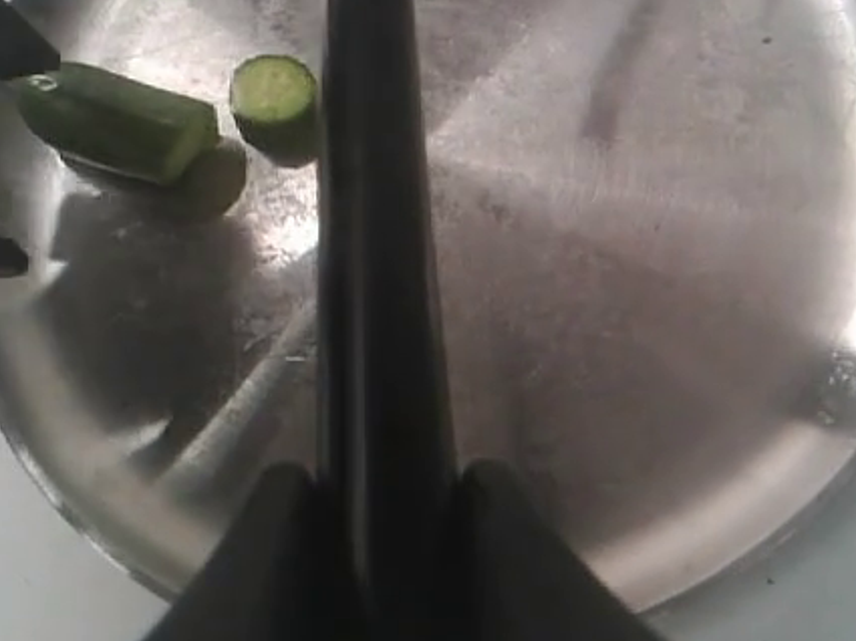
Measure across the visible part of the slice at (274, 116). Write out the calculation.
Real size ≈ 2.8 cm
Endpoints: (274, 55), (274, 162)
Size in pixels = 162 - 55 = 107 px
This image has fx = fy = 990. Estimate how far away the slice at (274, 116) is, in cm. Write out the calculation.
Distance from the camera = focal length × real size / size in pixels = 990 × 2.8 / 107 = 25.9 cm
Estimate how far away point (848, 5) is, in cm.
25.2
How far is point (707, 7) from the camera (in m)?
0.265
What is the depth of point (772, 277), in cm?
24.1
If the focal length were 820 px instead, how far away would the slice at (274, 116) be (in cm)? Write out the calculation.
Distance from the camera = focal length × real size / size in pixels = 820 × 2.8 / 107 = 21.5 cm
